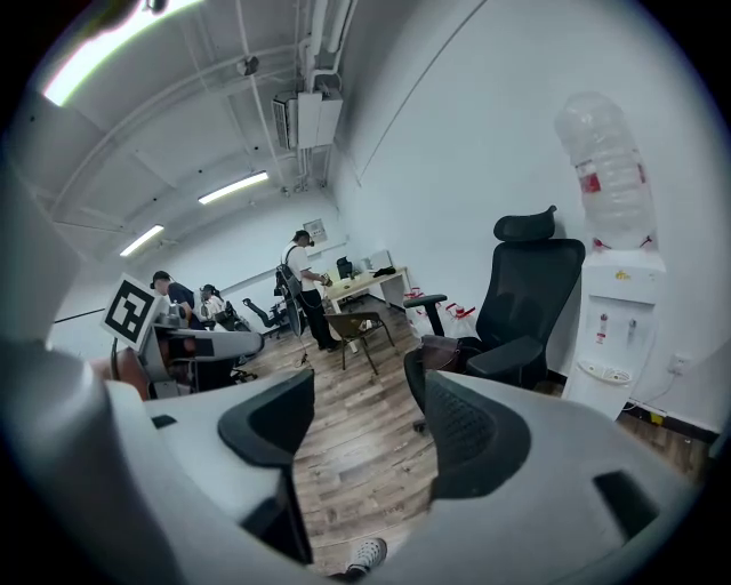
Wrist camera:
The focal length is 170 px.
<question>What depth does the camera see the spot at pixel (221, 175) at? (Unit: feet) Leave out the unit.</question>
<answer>7.3</answer>
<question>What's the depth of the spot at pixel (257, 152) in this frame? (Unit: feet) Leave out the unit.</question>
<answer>7.3</answer>
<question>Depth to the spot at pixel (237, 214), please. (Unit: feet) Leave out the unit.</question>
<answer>11.1</answer>
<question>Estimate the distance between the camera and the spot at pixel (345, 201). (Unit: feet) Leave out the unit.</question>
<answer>10.8</answer>
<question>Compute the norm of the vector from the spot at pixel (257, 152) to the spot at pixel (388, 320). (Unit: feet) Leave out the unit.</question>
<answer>12.0</answer>
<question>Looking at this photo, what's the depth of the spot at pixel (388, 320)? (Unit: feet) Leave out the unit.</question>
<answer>8.6</answer>
